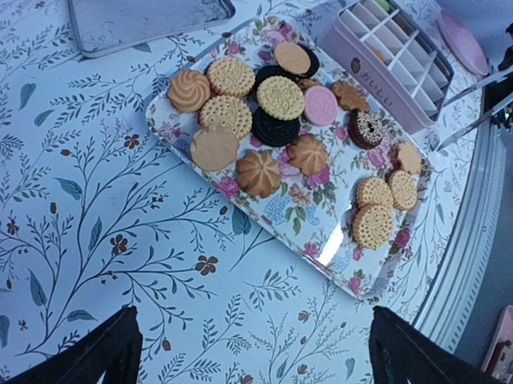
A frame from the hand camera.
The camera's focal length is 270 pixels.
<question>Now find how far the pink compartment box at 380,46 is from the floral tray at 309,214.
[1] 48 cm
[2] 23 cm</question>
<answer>2</answer>
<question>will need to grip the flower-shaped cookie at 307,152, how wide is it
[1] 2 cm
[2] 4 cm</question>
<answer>2</answer>
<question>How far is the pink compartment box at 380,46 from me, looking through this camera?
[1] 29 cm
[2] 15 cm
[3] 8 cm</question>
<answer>1</answer>
